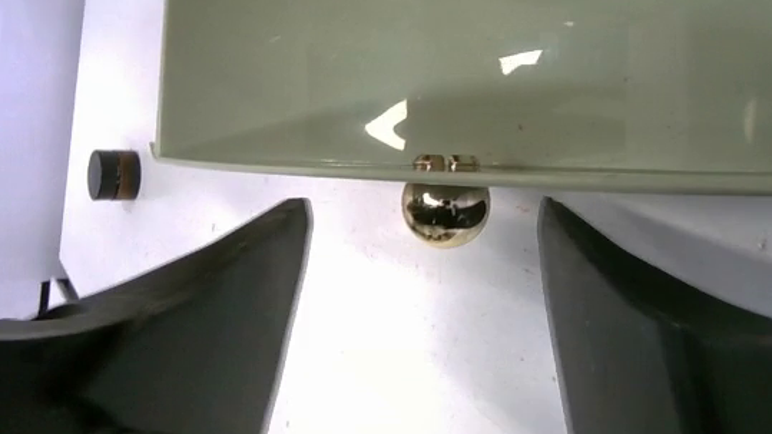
Please say if the tiny brown bottle is on the left or right of the tool.
[1] right
[2] left
[2]
Estimate how far the gold knob sits to the left or right of the gripper tips. Use metres.
right 0.006 m
tcp to the tiny brown bottle along the approach axis, how far
[1] 0.128 m
[2] 0.210 m
[2]
distance from camera to the gold knob?
[1] 0.250 m
[2] 0.448 m
[3] 0.140 m
[4] 0.078 m
[3]
